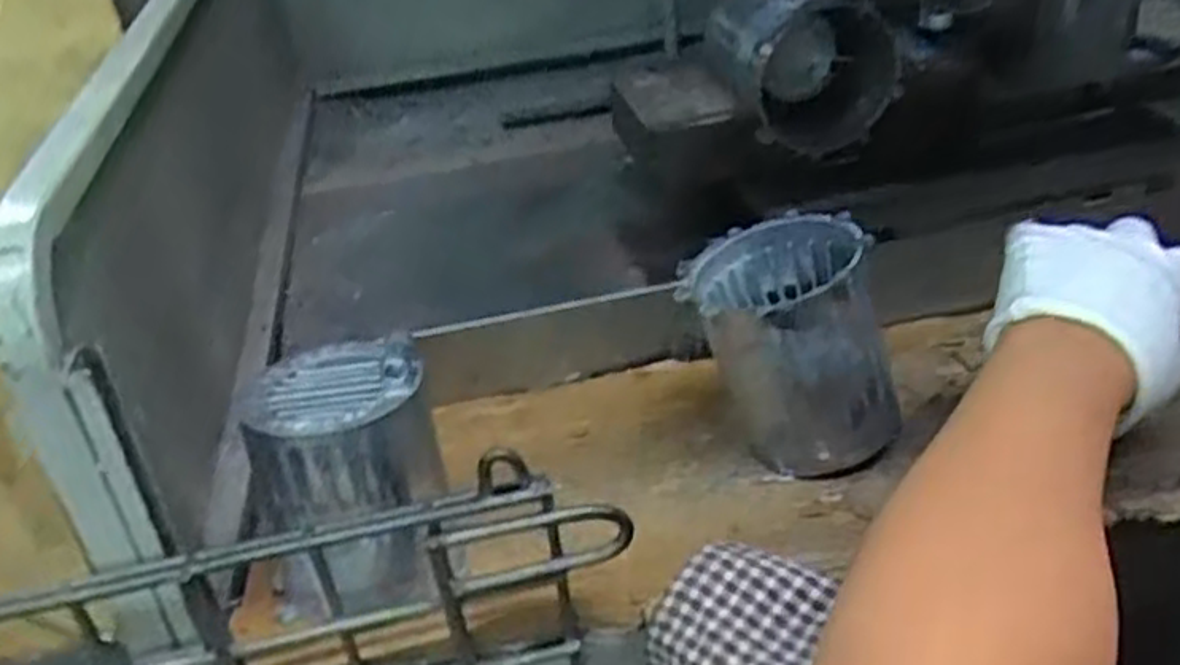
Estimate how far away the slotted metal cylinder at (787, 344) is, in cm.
57.0
